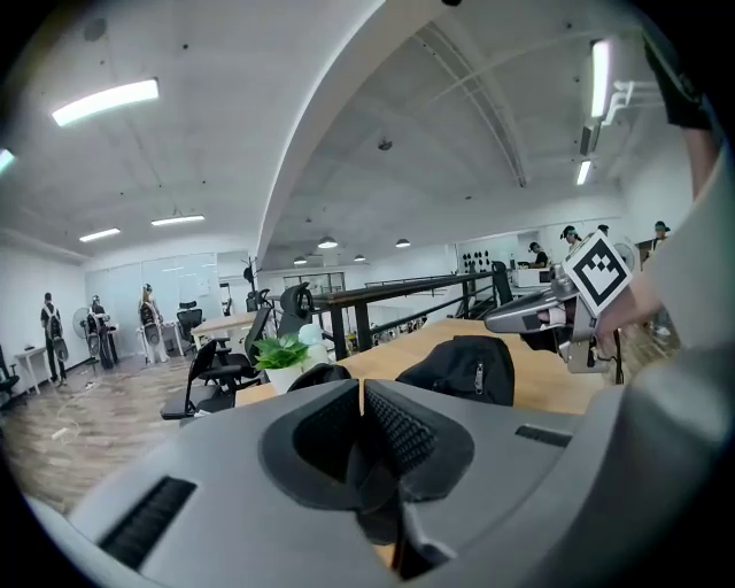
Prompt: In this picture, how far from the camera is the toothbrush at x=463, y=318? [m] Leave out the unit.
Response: not in view

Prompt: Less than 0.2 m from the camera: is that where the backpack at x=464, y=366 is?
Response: no

